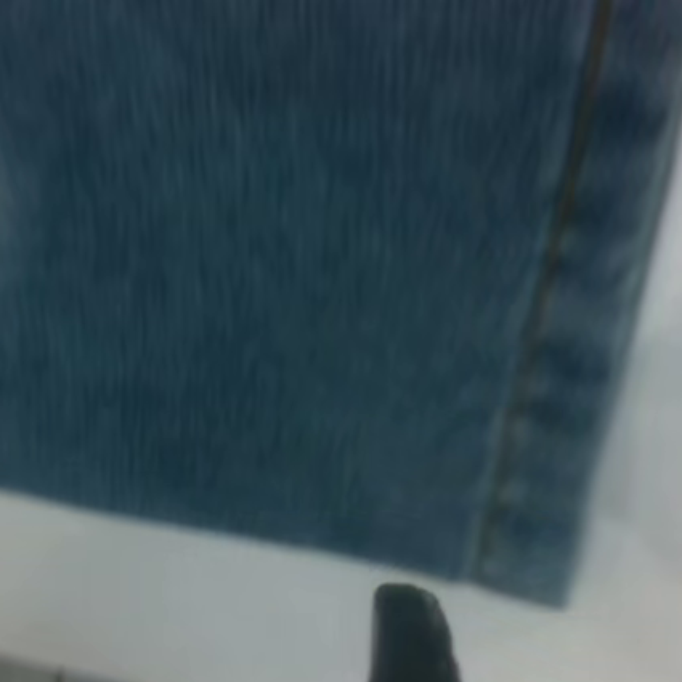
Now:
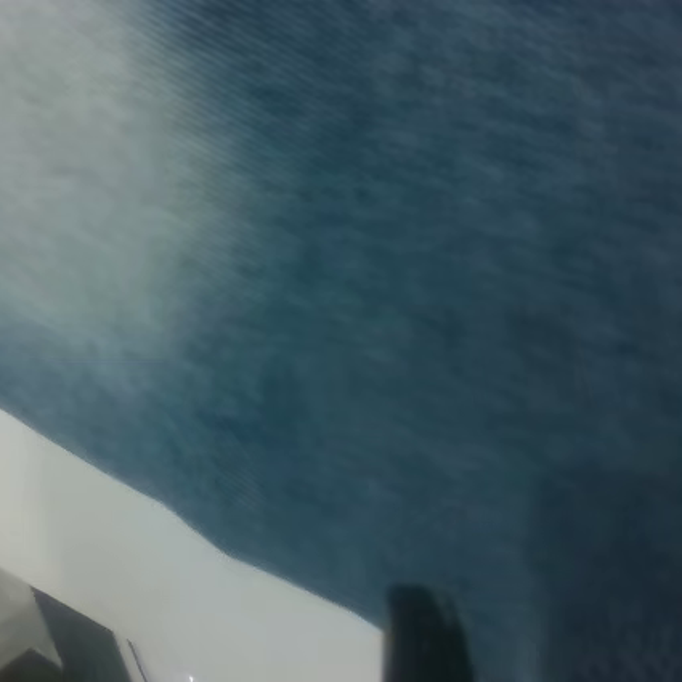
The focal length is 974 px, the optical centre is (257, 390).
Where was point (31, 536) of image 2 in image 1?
out of view
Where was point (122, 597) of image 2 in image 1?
out of view
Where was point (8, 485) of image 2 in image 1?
out of view
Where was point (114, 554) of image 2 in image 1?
out of view
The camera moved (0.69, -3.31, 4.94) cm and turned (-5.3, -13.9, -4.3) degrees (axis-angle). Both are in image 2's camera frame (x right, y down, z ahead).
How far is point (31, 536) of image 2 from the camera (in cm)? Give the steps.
Match in image 1: out of view, so can't triangulate
Estimated depth ≈ 26.6 cm
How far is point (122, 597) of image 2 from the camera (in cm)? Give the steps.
Match in image 1: out of view, so can't triangulate
Estimated depth ≈ 24.2 cm
